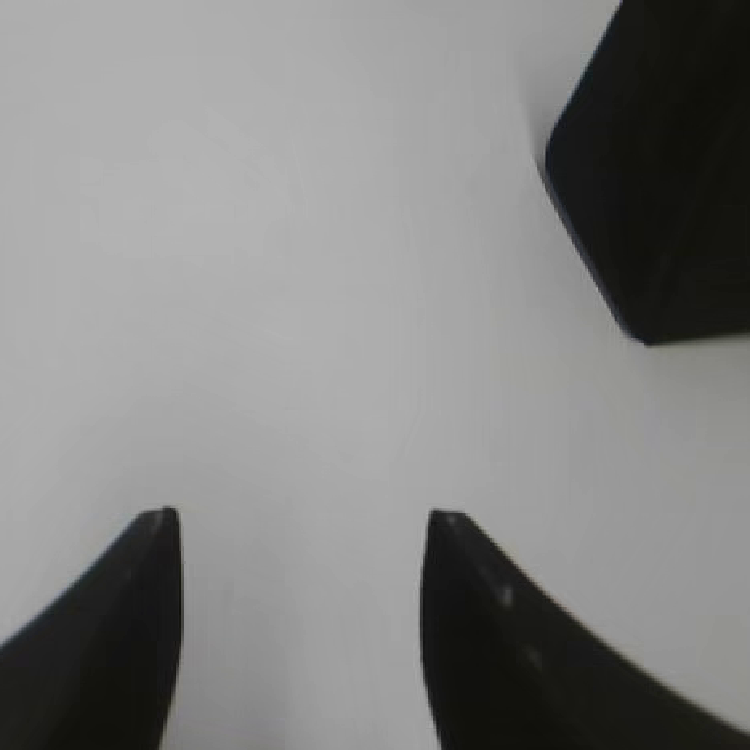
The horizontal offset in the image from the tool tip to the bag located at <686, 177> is 179 millimeters to the right.
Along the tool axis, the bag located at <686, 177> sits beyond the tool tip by 271 millimeters.
